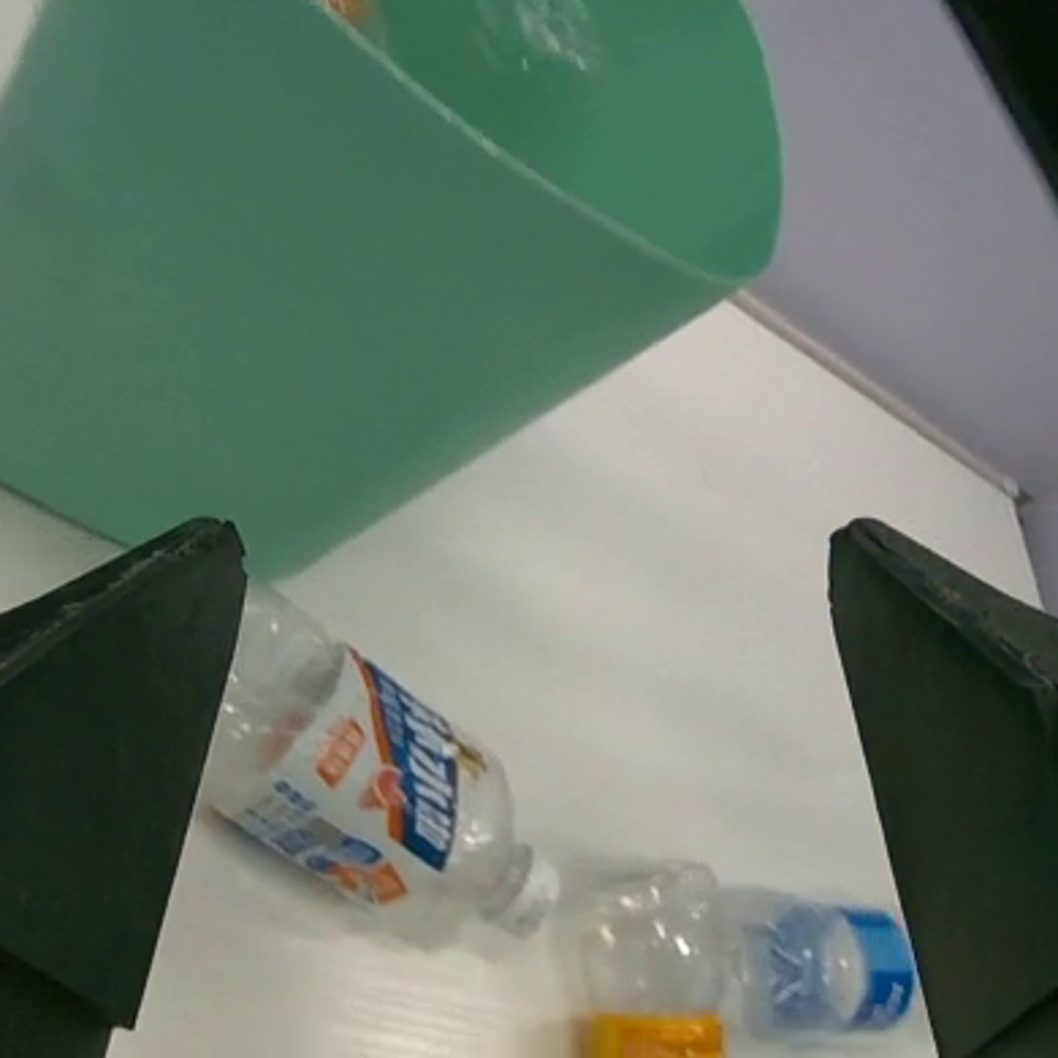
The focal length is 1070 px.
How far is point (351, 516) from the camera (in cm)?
39.4
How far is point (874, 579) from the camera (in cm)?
13.0
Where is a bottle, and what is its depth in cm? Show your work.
Pixel: (337, 766)
Edge pixels: (309, 872), (431, 705)
Size in pixels = sqrt((431 - 309)^2 + (872 - 705)^2) = 207 px
True size: about 7.0 cm
Distance from the camera = focal length * true size / size in pixels = 1070 * 7.0 / 207 = 36.2 cm
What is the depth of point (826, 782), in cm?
62.4
